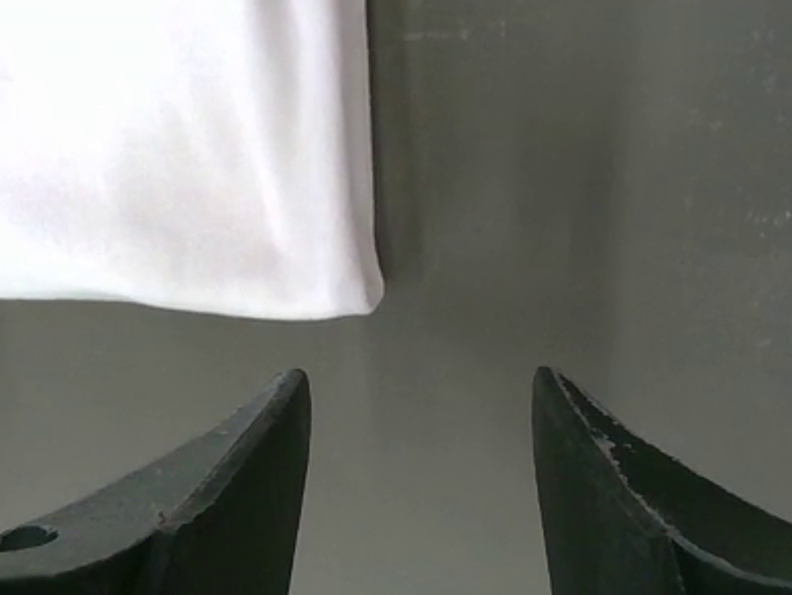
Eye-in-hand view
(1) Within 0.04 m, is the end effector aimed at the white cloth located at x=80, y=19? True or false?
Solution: false
